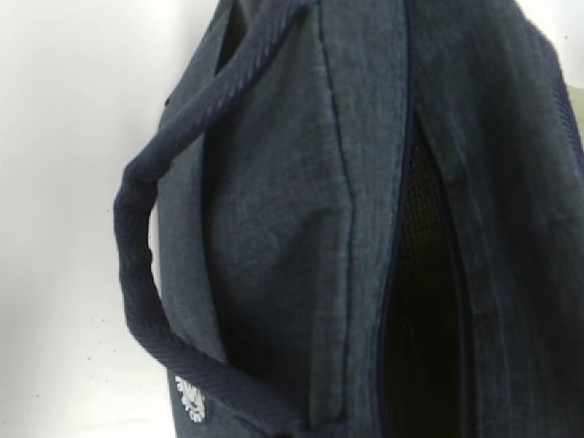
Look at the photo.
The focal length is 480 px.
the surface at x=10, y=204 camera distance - 28.8 cm
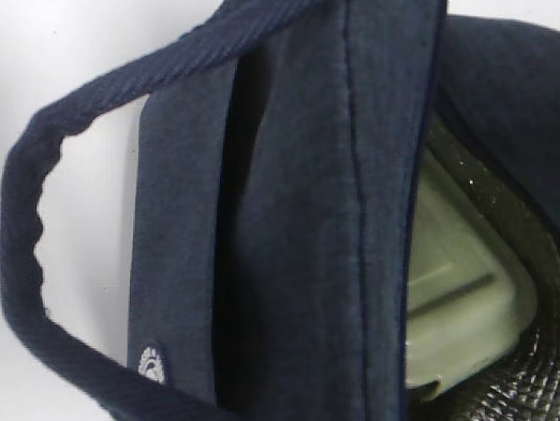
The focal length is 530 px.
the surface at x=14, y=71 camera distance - 30.2 cm
